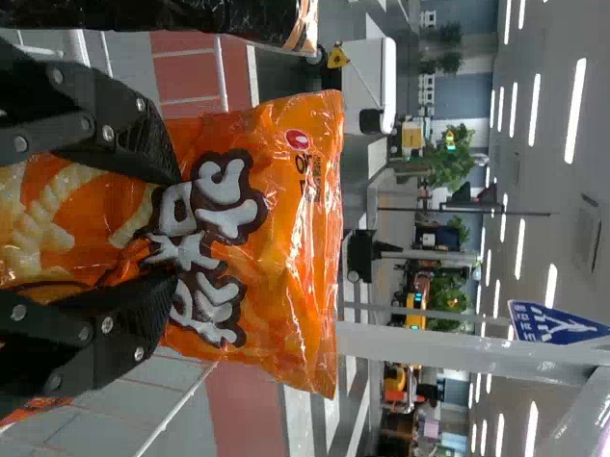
Pixel <544, 368> vs pixel <409, 135>: is the first one nearer the camera? Return a boolean.
=> true
Estimate the camera's range to pixel <372, 17>. Give it in m.
=> roughly 5.47m
Can you measure pixel <372, 17> to pixel <349, 255>? Give it in m.
=> roughly 3.53m
Would pixel <364, 124> be more than 1.4m from the camera in this shot? Return a boolean.
=> true
depth from camera for pixel <466, 347>
Give it in m.
=> roughly 0.22m
What's the distance to pixel <492, 366> from the camera position? Give it in m.
=> roughly 0.21m
pixel <349, 255> further than 10m from cam
Return a boolean.
=> false
